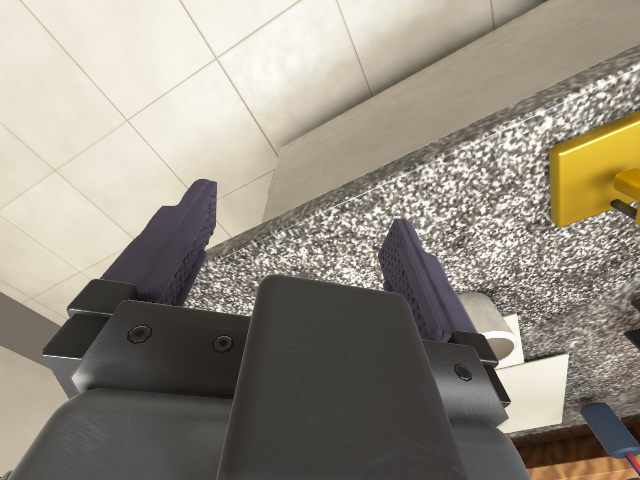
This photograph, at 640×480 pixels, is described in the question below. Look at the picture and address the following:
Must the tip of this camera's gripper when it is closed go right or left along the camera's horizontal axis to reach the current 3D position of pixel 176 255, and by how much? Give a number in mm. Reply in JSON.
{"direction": "left", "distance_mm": 41}

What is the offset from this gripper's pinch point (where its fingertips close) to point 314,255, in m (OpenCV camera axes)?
(-0.001, 0.035, 0.307)

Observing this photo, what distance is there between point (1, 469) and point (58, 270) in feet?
4.622

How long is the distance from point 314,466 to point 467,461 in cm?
4.2

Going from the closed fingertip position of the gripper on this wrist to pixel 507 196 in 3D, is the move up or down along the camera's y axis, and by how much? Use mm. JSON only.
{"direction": "up", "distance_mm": 52}

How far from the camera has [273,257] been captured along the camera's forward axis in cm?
46.6

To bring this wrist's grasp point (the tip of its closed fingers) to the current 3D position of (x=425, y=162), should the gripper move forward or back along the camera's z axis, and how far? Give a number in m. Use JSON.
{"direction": "forward", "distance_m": 0.218}

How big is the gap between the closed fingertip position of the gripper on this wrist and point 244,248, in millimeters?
318

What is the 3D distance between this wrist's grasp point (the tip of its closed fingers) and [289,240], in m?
0.291

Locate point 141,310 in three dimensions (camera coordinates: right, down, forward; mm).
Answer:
(-42, 16, 66)

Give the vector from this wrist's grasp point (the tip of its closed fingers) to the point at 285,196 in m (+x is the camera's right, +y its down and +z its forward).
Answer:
(-0.087, -0.109, 0.623)

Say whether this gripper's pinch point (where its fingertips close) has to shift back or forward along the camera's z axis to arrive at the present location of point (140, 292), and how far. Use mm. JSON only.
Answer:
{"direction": "back", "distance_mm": 75}

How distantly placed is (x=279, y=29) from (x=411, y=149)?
27.76 inches

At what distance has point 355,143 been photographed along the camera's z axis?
0.819m

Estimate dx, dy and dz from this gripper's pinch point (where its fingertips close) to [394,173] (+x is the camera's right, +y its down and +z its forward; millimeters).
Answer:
(110, -81, 231)

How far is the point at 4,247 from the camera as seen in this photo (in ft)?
4.909

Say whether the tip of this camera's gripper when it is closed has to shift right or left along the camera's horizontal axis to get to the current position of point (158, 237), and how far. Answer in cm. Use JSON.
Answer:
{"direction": "left", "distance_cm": 4.9}

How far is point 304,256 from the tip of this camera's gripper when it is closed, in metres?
0.311

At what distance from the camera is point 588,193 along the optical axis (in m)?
0.381

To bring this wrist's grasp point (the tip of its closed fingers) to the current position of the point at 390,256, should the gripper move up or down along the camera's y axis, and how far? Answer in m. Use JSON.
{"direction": "down", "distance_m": 0.019}
